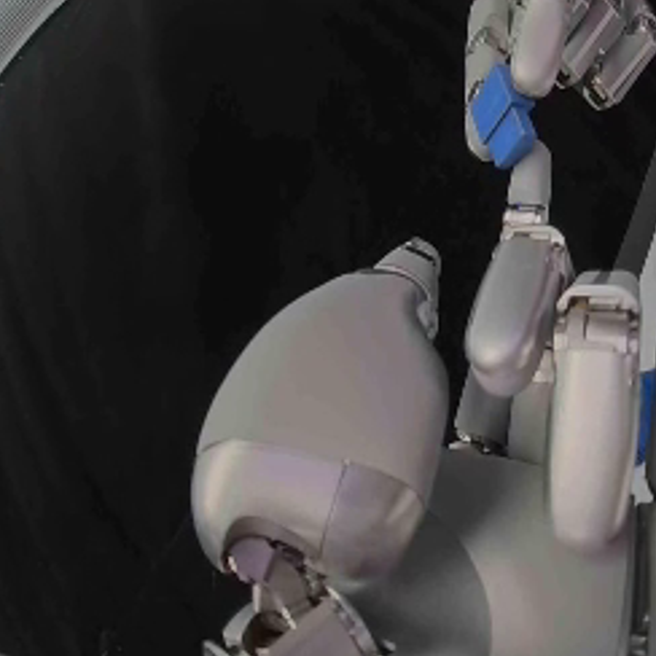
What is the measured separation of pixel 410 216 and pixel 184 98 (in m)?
0.558

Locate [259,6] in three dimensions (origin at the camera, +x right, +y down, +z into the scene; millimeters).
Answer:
(-211, -613, 772)

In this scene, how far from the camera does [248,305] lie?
0.701 meters

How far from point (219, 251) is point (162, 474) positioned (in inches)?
14.13

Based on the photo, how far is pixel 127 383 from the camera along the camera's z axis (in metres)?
0.705

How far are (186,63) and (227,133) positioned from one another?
212 mm

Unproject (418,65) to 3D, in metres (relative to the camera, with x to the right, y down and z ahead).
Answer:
(0.183, -0.470, 0.713)

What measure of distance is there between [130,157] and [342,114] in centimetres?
48.7

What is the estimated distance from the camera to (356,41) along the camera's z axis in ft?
2.409

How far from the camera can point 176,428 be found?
2.267 feet

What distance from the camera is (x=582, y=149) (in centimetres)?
65.5

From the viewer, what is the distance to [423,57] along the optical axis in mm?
713

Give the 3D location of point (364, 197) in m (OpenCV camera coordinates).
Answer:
(0.067, -0.204, 0.699)

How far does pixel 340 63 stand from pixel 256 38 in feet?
0.705

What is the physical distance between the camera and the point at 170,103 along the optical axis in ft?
2.491

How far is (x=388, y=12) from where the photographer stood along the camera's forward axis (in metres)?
0.733

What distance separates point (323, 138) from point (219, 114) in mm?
244

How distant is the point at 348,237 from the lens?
0.696 metres
